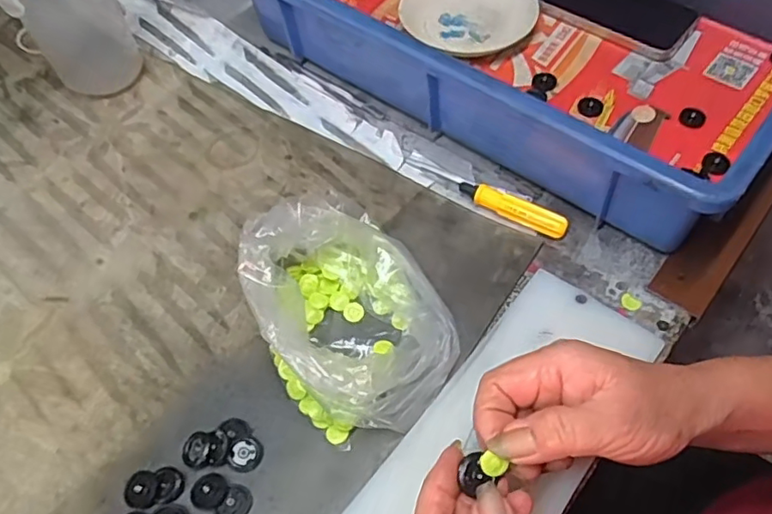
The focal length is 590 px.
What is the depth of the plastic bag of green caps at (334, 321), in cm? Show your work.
Edge pixels: (288, 201), (404, 434)
Physical size parallel to the image plane ~ 15.8 cm
Size in pixels = sqrt((404 - 288)**2 + (434 - 201)**2) = 260 px
Depth = focal length * physical size / size in pixels = 590 * 15.8 / 260 = 35.9 cm
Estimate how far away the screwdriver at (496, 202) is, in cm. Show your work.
Edge pixels: (407, 164), (568, 232)
Physical size parallel to the image plane ~ 12.8 cm
Size in pixels = sqrt((568 - 407)**2 + (232 - 164)**2) = 175 px
Depth = focal length * physical size / size in pixels = 590 * 12.8 / 175 = 43.2 cm
